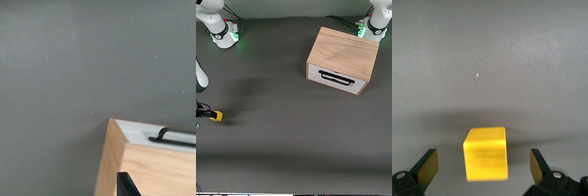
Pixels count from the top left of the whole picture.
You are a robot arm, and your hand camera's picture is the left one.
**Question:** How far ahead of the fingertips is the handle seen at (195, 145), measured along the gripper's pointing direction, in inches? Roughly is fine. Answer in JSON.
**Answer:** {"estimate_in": 12}

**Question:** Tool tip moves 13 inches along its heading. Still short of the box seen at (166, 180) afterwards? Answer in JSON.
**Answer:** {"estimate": false}

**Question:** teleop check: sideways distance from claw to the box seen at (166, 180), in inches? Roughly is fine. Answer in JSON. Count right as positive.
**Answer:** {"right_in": 8}

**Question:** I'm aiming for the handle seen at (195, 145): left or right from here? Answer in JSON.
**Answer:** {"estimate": "right"}

